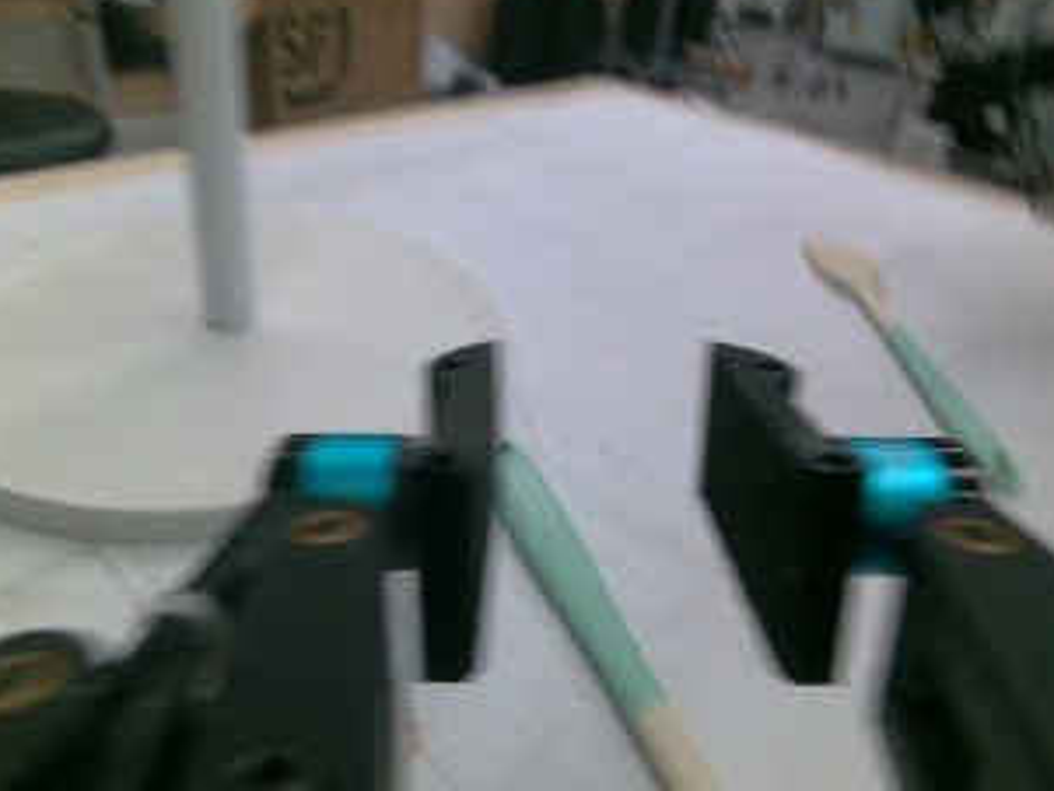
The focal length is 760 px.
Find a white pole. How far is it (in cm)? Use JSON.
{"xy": [225, 257], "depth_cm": 26.4}
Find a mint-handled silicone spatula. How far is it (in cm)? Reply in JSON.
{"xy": [845, 267], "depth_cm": 40.4}
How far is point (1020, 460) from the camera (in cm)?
28.4
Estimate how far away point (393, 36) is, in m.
1.86
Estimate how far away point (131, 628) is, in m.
0.18
